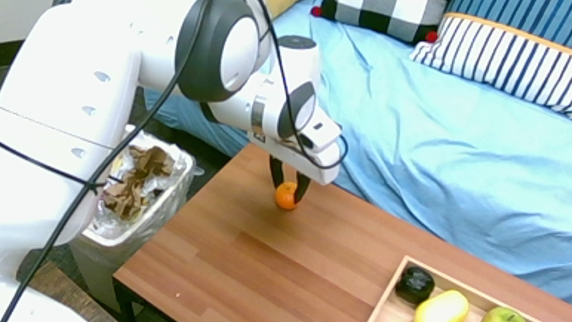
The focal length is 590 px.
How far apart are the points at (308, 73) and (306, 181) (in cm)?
24.8
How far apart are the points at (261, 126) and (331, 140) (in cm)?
15.4
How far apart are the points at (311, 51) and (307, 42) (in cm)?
1.8
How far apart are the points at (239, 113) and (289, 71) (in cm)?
10.2
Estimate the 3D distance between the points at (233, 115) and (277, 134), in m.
0.08
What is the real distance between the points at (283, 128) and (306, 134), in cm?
10.8
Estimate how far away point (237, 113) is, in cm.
93.9
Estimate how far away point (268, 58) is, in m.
0.73
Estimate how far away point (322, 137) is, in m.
1.01
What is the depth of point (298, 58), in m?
0.94
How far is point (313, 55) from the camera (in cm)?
94.9
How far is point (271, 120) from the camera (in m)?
0.92
